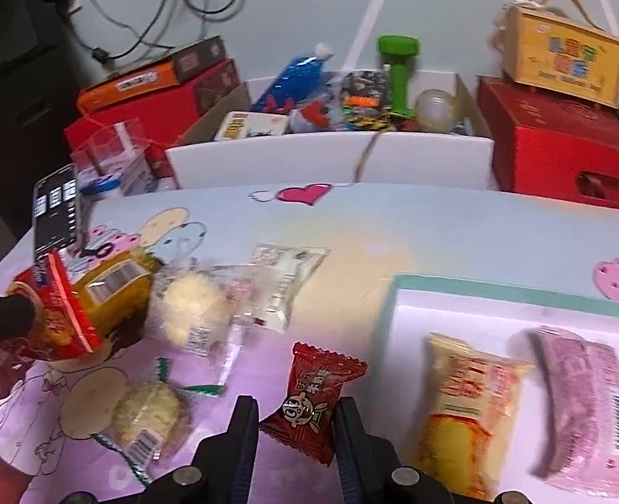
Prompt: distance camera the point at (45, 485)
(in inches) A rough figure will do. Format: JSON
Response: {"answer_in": 7}

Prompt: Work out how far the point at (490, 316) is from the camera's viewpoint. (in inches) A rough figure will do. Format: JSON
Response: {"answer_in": 9}

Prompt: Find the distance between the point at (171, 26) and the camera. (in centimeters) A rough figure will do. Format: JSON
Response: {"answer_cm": 62}

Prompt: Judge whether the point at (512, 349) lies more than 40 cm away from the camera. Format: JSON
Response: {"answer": false}

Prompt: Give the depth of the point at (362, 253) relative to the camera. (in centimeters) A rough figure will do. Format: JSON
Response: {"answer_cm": 30}

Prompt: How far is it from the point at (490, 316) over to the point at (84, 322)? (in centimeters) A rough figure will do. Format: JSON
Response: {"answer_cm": 25}

